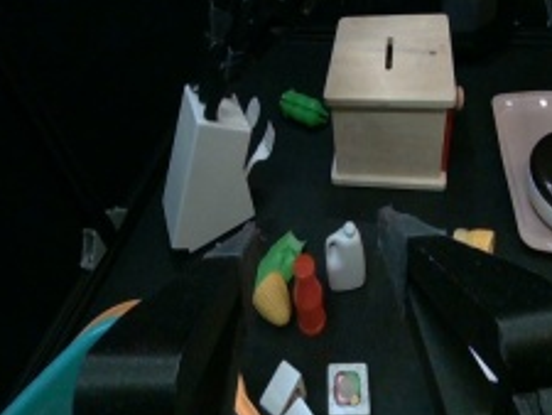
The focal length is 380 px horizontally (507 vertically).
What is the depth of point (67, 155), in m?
0.442
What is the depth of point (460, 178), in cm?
50.2
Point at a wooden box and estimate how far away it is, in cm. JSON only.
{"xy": [391, 92], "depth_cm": 45.0}
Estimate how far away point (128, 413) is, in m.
0.070
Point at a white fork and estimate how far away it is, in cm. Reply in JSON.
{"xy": [263, 148], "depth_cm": 47.8}
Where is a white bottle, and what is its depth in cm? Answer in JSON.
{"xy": [342, 249], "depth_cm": 40.1}
